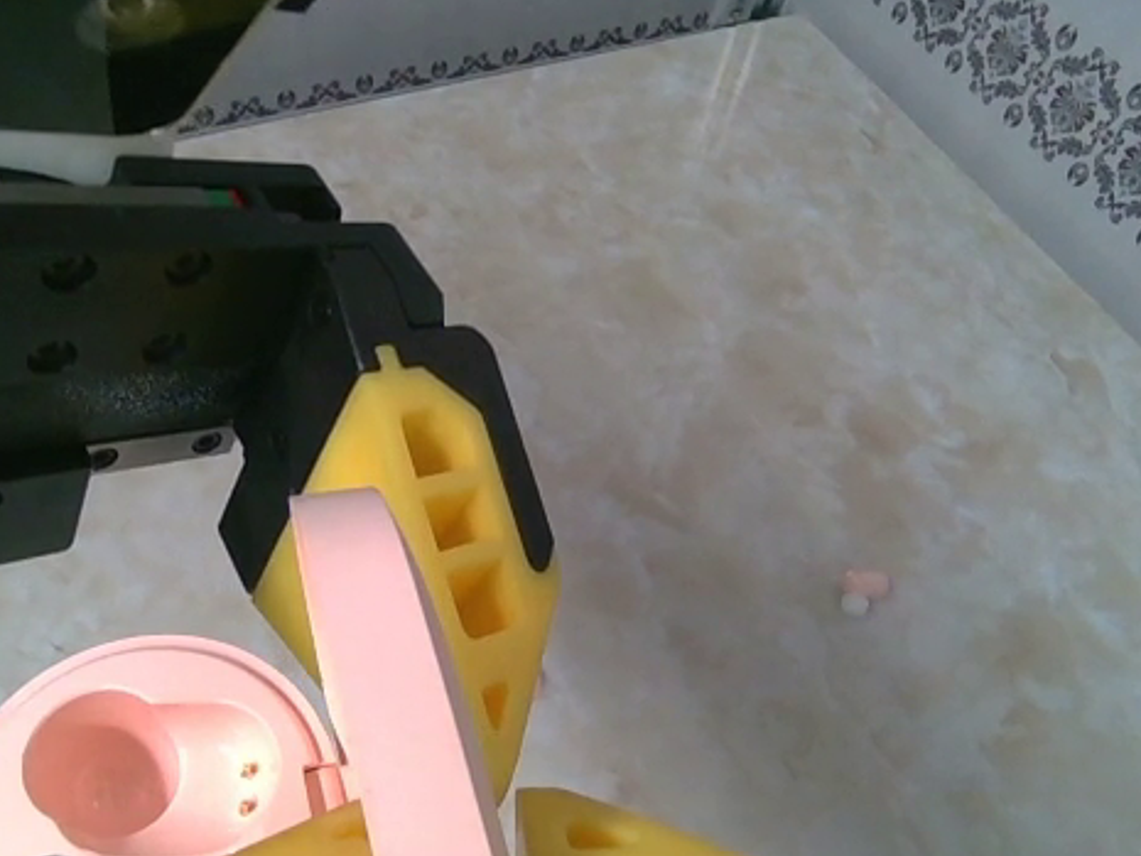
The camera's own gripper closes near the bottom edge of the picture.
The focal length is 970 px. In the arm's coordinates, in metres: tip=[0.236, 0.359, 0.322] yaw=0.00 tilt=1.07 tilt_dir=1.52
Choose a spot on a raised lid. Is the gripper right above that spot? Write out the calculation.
Raised lid: at (398, 707)
Where the gripper would land: (490, 833)
Offset right in the picture: about -0.010 m
Offset up in the picture: about 0.001 m
Picture right, in the arm's axes = (cos(yaw), sin(yaw)) = (cos(0.00), sin(0.00)) = (1.000, 0.000)
Picture up, in the arm's axes = (-sin(yaw), cos(yaw)) = (0.000, 1.000)
Move = offset right * picture right + offset up * picture up = -0.010 * (1.000, 0.000) + 0.001 * (0.000, 1.000) = (-0.010, 0.001) m
Goal = tip + move = (0.236, 0.359) + (-0.010, 0.001) = (0.226, 0.360) m
Distance to move = sqrt((-0.010)^2 + 0.001^2) = 0.010 m
Lined up (within 0.02 m)? 0.010 < 0.02, so yes
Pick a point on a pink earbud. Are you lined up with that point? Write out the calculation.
Pink earbud: at (857, 592)
Where the gripper would land: (490, 833)
Offset right in the picture: about 0.210 m
Offset up in the picture: about 0.195 m
Picture right, in the arm's axes = (cos(yaw), sin(yaw)) = (cos(0.00), sin(0.00)) = (1.000, 0.000)
Picture up, in the arm's axes = (-sin(yaw), cos(yaw)) = (0.000, 1.000)
Move = offset right * picture right + offset up * picture up = 0.210 * (1.000, 0.000) + 0.195 * (0.000, 1.000) = (0.210, 0.195) m
Goal = tip + move = (0.236, 0.359) + (0.210, 0.195) = (0.446, 0.554) m
Distance to move = sqrt(0.210^2 + 0.195^2) = 0.287 m
Lined up (within 0.02 m)? 0.287 >= 0.02, so no
